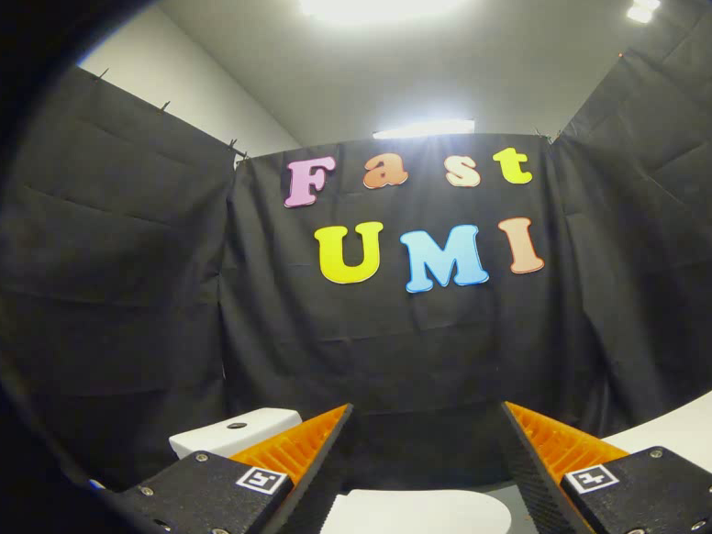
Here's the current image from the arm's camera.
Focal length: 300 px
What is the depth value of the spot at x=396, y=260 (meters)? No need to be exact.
About 1.30 meters.
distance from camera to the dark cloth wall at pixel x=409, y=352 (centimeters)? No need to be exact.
Roughly 112 centimeters from the viewpoint.
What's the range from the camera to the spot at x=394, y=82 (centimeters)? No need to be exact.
The camera is 245 centimeters from the spot at x=394, y=82.
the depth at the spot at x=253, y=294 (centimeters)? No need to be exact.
135 centimeters from the camera.
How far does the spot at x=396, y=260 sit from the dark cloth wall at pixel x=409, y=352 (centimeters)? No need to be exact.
~46 centimeters
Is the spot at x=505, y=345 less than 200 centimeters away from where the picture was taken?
yes
